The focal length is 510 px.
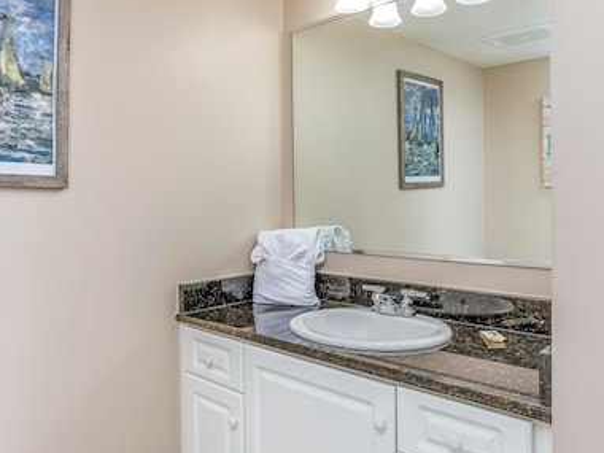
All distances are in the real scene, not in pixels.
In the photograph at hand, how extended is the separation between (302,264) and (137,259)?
0.65 metres

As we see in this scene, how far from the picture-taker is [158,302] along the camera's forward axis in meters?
1.95

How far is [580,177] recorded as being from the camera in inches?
32.3

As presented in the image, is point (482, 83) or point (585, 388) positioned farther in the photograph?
point (482, 83)

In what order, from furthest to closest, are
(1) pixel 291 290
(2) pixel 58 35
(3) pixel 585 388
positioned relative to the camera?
(1) pixel 291 290 > (2) pixel 58 35 > (3) pixel 585 388

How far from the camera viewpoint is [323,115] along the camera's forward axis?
2244 millimetres

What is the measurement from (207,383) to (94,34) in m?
1.28

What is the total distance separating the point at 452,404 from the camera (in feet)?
3.87

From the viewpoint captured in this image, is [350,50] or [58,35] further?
[350,50]

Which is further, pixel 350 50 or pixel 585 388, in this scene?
pixel 350 50

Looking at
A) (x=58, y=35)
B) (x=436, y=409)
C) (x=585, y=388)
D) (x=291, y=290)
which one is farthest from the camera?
(x=291, y=290)

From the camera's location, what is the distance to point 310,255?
217cm

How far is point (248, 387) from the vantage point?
171cm

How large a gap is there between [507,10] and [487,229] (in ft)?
2.48

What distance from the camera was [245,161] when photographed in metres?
2.21

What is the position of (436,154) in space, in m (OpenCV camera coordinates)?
(0.53, -0.28, 1.94)

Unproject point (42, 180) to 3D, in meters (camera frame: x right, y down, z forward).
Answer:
(-0.81, -0.15, 1.64)

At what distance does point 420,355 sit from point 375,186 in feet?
2.98

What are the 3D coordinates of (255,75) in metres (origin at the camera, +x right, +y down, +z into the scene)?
(-0.20, -0.67, 2.22)

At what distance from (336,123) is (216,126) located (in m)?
0.52

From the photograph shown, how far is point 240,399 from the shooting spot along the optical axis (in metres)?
1.74

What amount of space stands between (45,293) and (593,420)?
1548 millimetres

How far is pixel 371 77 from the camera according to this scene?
2.10m
